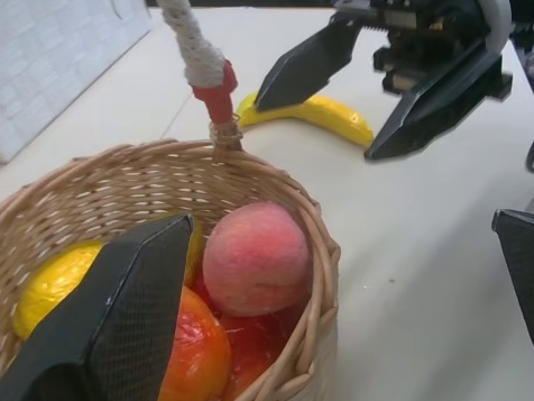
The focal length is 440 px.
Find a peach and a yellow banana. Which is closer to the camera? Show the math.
Peach: pixel (257, 257), depth ~ 21.0 cm
Yellow banana: pixel (322, 111), depth ~ 44.1 cm
Depths: 21.0 < 44.1
Closer: peach
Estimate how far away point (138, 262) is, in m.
0.072
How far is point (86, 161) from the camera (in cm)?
26.5
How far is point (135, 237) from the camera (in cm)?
8.0
